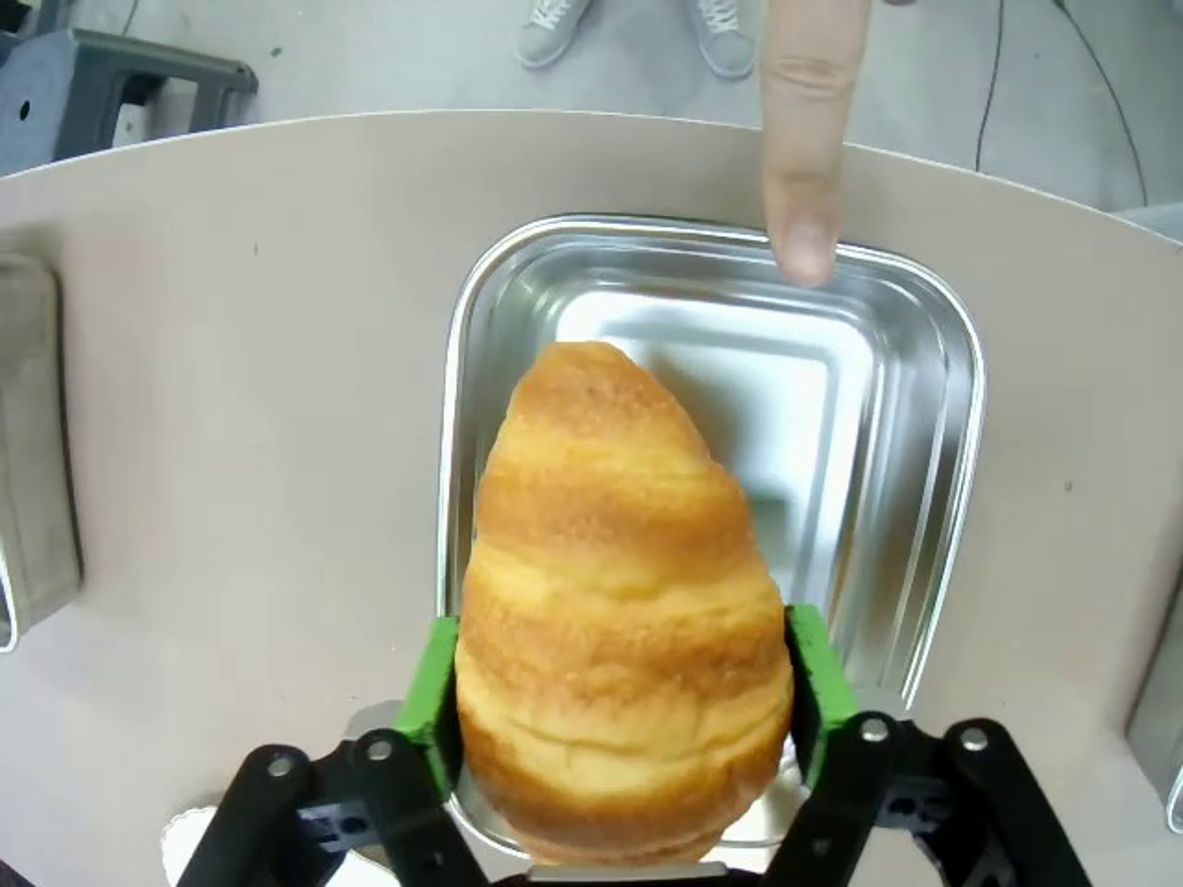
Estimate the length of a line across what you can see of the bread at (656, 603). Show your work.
Physical size: about 5.5 cm
Edges: (463, 603), (782, 603)
Size in the image = 782 - 463 = 319 px
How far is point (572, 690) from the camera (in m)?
0.096
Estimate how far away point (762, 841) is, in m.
0.186
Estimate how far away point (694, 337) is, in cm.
19.5
